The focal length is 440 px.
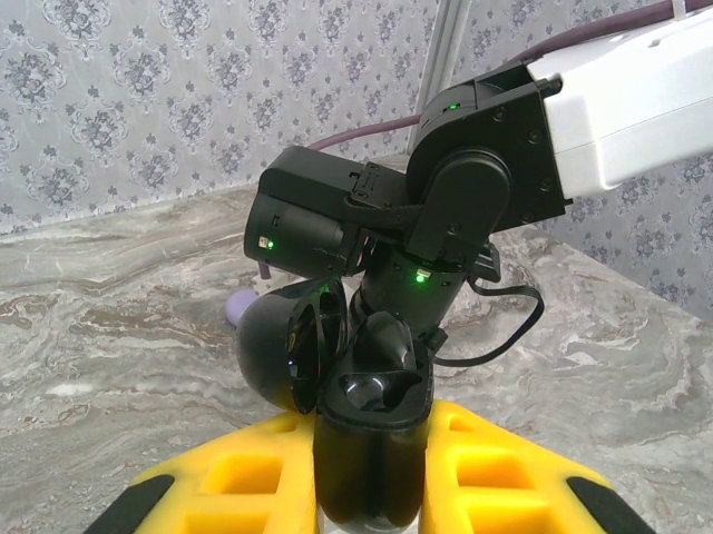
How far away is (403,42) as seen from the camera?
0.78m

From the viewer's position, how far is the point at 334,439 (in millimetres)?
64

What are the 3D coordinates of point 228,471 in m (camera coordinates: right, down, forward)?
(-0.018, 0.030, 0.063)

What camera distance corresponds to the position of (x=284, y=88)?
0.67 metres

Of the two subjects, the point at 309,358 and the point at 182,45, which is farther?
the point at 182,45

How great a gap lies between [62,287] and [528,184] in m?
0.46

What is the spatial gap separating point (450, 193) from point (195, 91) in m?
0.52

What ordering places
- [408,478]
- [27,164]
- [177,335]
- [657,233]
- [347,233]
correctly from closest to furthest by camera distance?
[408,478] → [347,233] → [177,335] → [27,164] → [657,233]

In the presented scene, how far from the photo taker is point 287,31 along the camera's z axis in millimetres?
627

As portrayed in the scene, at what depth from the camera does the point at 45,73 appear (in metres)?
0.47

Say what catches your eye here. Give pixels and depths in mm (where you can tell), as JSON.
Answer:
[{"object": "grey veined marble table", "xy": [100, 323], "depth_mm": 418}, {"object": "small lilac round disc", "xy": [238, 306]}]

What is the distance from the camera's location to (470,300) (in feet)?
1.76

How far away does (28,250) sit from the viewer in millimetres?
483

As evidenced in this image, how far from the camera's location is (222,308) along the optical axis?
46.0cm

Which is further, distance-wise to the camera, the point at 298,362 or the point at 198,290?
the point at 198,290

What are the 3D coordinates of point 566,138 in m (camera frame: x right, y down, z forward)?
(0.084, -0.051, 0.172)

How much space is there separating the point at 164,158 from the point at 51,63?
16.4 cm

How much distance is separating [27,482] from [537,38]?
33.44 inches
